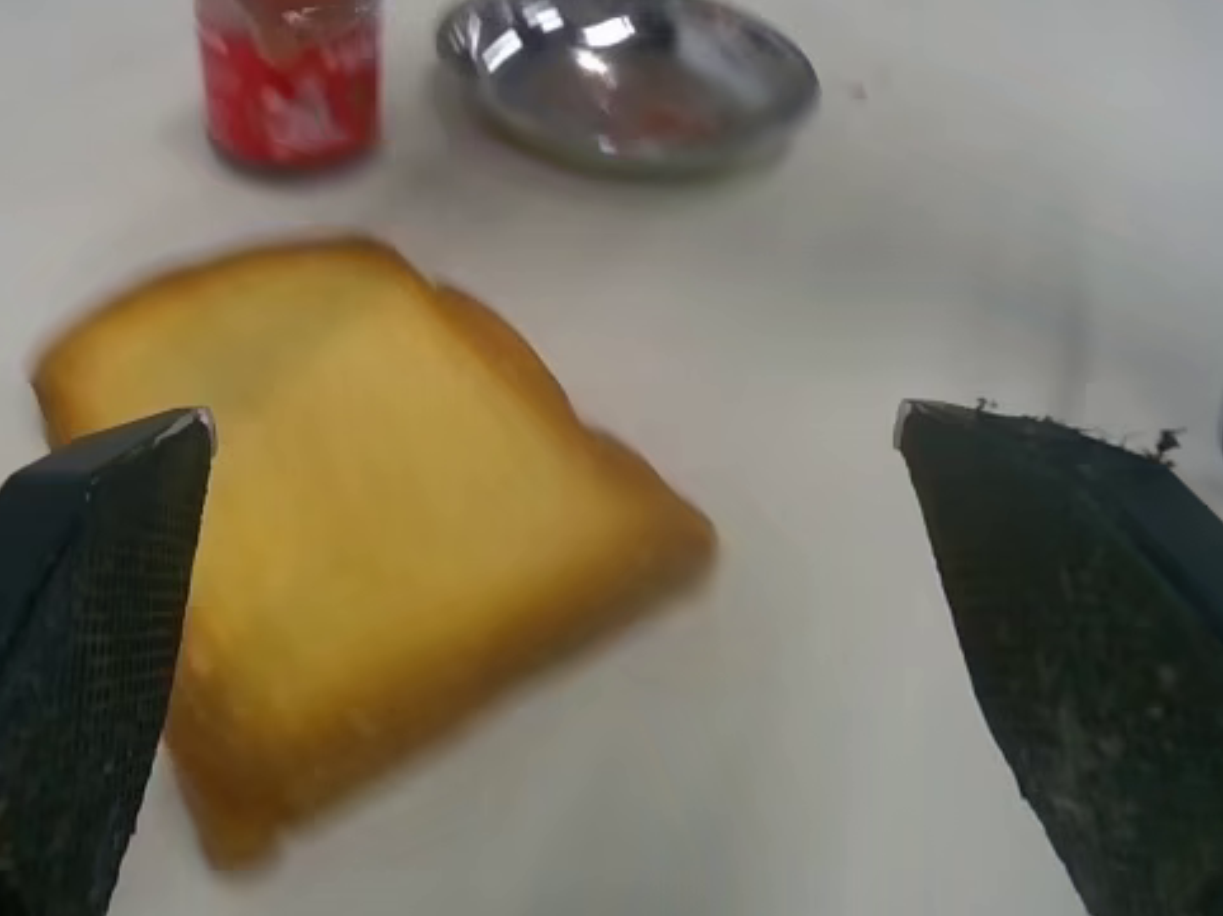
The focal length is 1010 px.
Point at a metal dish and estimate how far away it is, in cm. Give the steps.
Pixel: (630, 72)
Edge pixels: (442, 63), (818, 97)
Size in pixels = √((818 − 442)² + (97 − 63)²) = 378 px
True size ≈ 13.7 cm
Distance from the camera = focal length × true size / size in pixels = 1010 × 13.7 / 378 = 36.6 cm
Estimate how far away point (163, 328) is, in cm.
24.3
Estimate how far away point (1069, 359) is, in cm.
30.4
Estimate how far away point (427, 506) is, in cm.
21.3
